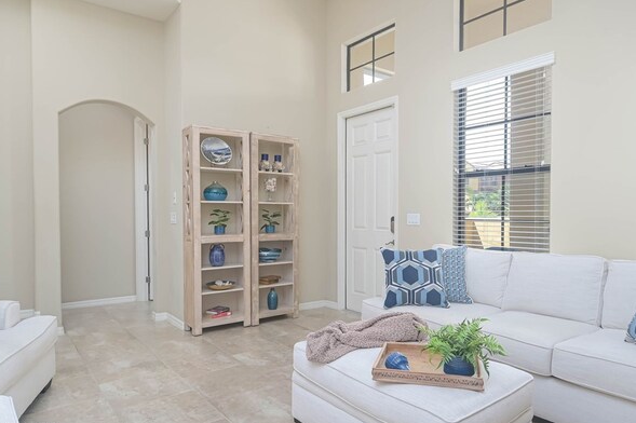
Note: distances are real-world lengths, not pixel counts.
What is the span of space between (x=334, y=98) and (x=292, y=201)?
1.42 metres

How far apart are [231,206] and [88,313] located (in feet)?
7.15

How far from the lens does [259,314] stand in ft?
14.7

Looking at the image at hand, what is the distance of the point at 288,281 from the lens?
190 inches

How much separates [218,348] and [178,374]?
0.63 meters

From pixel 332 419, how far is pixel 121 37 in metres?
4.35

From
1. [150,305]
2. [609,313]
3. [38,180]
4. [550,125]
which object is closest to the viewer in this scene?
[609,313]

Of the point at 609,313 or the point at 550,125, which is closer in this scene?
the point at 609,313

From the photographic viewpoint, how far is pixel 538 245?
3223 millimetres

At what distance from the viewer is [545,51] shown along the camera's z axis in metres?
3.11

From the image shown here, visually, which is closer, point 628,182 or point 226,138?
point 628,182

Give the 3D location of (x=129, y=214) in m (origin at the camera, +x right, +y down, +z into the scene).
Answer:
(-2.48, 0.04, 5.64)

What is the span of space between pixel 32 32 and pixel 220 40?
5.74ft

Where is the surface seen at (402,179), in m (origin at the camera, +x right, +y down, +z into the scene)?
(0.85, -0.32, 4.25)

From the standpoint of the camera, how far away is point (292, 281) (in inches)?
188

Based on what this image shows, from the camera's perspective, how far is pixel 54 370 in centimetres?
289

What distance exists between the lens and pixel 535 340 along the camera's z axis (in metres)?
2.29

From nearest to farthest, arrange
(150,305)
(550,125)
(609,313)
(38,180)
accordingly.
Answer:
(609,313), (550,125), (38,180), (150,305)

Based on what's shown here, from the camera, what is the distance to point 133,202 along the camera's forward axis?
5659mm

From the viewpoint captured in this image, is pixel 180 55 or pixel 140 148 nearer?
pixel 180 55

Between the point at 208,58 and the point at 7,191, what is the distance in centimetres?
237

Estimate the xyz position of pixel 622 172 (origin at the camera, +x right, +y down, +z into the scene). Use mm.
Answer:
(1986, -257, 2716)

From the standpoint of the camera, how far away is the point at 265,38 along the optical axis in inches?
189
